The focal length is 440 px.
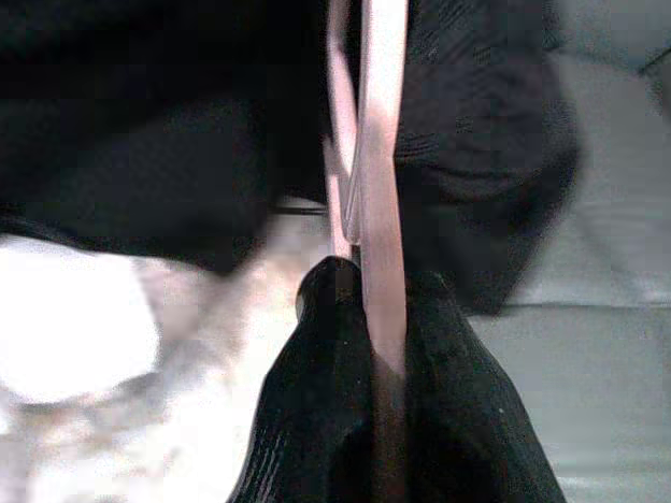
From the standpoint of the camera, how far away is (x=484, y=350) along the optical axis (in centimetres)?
6.3

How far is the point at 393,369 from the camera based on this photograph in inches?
2.47

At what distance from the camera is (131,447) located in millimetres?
736

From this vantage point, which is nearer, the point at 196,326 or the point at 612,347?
the point at 612,347

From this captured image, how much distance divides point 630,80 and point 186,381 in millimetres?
1037

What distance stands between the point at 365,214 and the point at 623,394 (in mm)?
495

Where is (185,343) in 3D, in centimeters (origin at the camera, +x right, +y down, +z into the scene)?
(-29.4, 18.0, 84.6)

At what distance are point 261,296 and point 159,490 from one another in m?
0.39

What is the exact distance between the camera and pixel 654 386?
1.486 feet

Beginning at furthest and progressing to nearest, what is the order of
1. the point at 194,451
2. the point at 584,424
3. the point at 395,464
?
1. the point at 194,451
2. the point at 584,424
3. the point at 395,464

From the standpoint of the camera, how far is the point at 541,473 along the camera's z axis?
5.5cm

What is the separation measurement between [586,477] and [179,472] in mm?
614

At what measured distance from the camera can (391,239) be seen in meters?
0.07

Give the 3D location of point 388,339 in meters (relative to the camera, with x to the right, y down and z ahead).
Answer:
(0.008, 0.013, 0.064)

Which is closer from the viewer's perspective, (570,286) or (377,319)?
(377,319)

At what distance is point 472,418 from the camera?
0.06m

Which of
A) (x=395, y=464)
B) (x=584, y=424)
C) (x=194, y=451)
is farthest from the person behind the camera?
(x=194, y=451)

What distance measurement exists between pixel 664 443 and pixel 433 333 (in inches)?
19.71

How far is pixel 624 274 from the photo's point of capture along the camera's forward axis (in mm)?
537

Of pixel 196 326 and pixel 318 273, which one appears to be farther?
pixel 196 326

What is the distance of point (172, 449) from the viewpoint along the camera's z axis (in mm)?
739

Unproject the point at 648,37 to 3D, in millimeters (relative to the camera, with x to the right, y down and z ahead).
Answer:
(607, -416, 828)

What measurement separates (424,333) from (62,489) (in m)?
0.86
